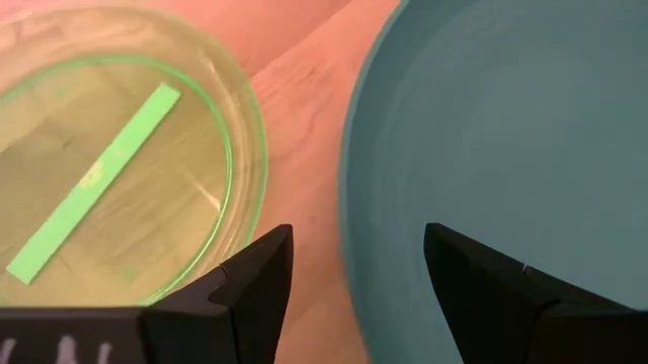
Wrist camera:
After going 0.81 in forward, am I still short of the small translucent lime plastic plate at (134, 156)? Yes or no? Yes
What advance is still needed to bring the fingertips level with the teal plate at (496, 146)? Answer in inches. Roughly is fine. Something like 2 in.
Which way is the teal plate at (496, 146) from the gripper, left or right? It's right for the teal plate at (496, 146).
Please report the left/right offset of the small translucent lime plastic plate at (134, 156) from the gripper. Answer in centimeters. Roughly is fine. Roughly 9 cm to the left for the small translucent lime plastic plate at (134, 156).
